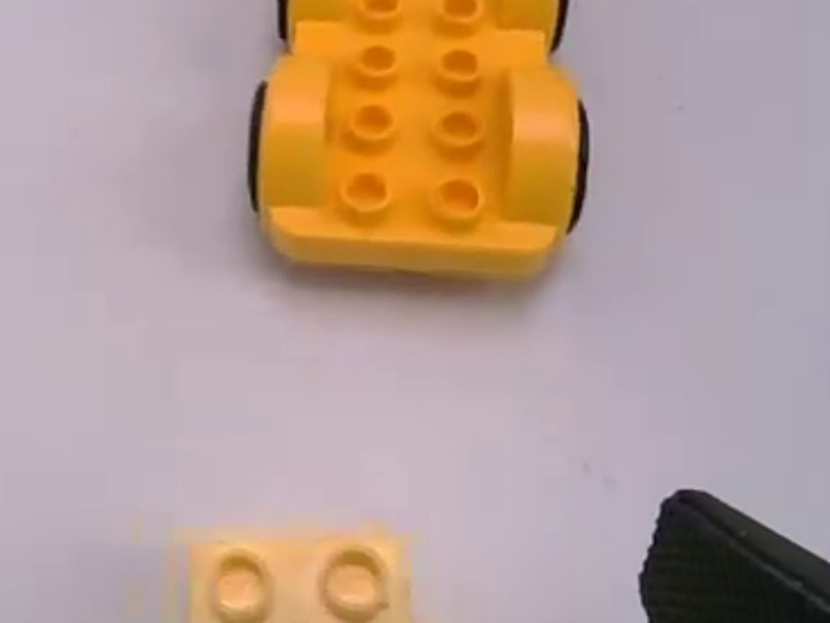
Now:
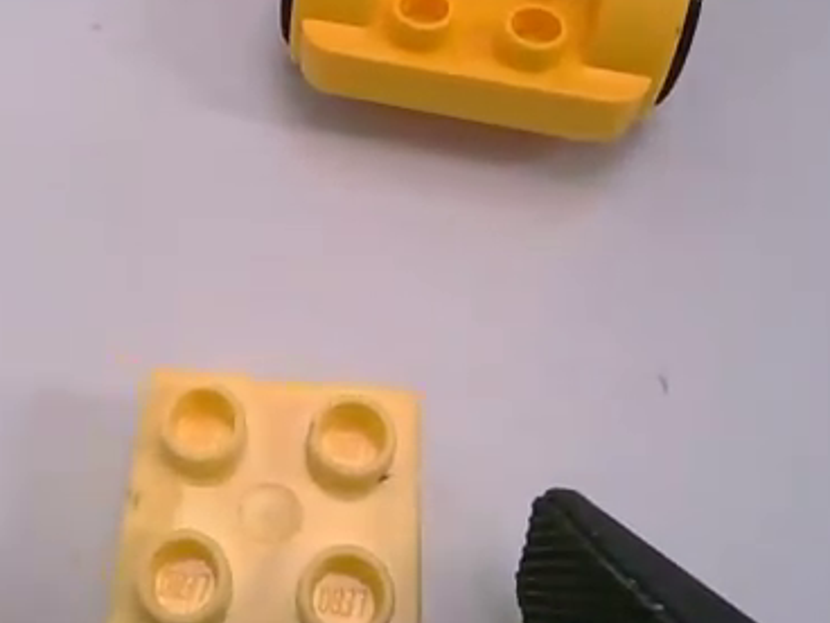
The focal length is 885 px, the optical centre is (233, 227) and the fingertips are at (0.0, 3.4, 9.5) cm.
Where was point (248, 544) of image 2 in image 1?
out of view
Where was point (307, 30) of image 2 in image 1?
[275, 216]
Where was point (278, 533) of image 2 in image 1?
out of view
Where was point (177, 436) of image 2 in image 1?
[219, 595]
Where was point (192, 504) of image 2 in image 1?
out of view
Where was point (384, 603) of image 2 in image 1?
out of view
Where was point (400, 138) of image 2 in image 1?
[360, 284]
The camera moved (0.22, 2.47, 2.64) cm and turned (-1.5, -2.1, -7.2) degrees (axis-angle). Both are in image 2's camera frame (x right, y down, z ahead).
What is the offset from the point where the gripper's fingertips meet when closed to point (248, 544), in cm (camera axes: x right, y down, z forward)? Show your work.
In image 1: out of view, so can't triangulate
Depth ≈ 9.2 cm
Right of the camera = (x - centre x) × depth / focal length = (248 - 233) × 9.2 / 885 = 0.2 cm
Down from the camera = (y - centre y) × depth / focal length = (544 - 227) × 9.2 / 885 = 3.3 cm
From the fingertips = (right, down, depth) - fingertips = (0.2, 3.3, 9.2) - (0.0, 3.4, 9.5) = (0.2, -0.1, -0.3) cm
If I closed now, would that point be between the fingertips? yes
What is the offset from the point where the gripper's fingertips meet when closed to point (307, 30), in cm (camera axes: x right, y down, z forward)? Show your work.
In image 1: (275, 216)
Lens distortion: small
Without the rotation = (275, 216) rotated by (1.5, 2.1, 7.2) degrees = (310, 200)
Shift in y = 200 - 30 = 170 px
Pixels from centre = 200 - 227 = -27 px
Depth = (focal length × move down - pixels from centre × move ahead) / shift = (885 × 2.47 - (-27) × 2.64) / 170 = (2185.95 - (-71.28)) / 170 = 2257.23 / 170 = 13.3 cm
Right of the camera = (x - centre x) × depth / focal length = (307 - 233) × 13.3 / 885 = 1.1 cm
Down from the camera = (y - centre y) × depth / focal length = (30 - 227) × 13.3 / 885 = -3.0 cm
From the fingertips = (right, down, depth) - fingertips = (1.1, -3.0, 13.3) - (0.0, 3.4, 9.5) = (1.1, -6.4, 3.8) cm
If I closed now, would that point be between the fingertips? no
